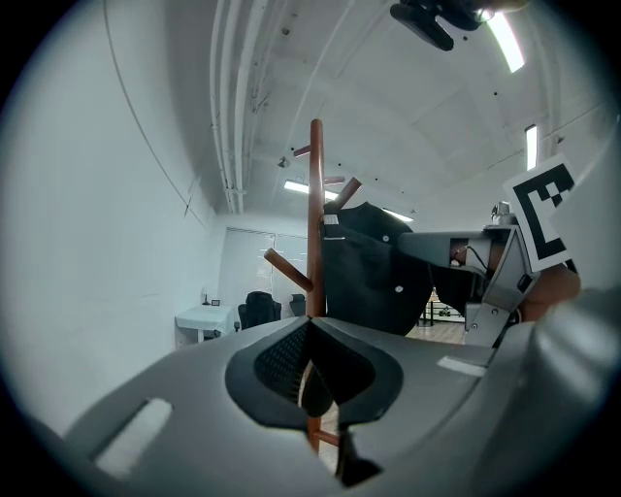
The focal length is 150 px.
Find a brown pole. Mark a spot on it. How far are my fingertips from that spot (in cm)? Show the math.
Where the fingertips would meet: pixel (320, 313), depth ≈ 11.0 cm
Brown pole: pixel (352, 186), depth ≈ 19.7 cm
Ahead = object depth - fingertip depth = 19.7 - 11.0 = 8.7 cm
Right of the fingertips ≈ 5.3 cm
Down from the fingertips ≈ -13.9 cm
Total distance = sqrt(ahead^2 + right^2 + down^2) = sqrt(8.7^2 + 5.3^2 + (-13.9)^2) = 17.2 cm
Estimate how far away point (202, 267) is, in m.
2.22
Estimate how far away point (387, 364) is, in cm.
4.8
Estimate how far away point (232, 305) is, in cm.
255.9
